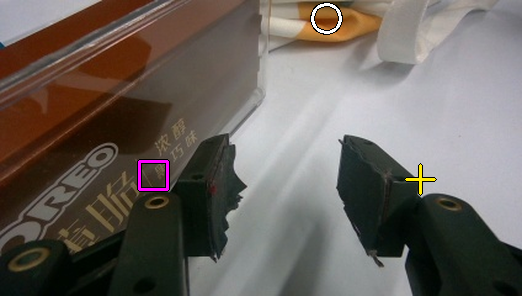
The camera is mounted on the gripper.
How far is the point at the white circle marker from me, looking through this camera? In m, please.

0.178 meters

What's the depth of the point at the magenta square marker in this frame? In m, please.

0.101 meters

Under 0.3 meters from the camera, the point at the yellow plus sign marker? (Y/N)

Y

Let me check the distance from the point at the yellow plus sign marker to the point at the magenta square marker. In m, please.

0.124 meters

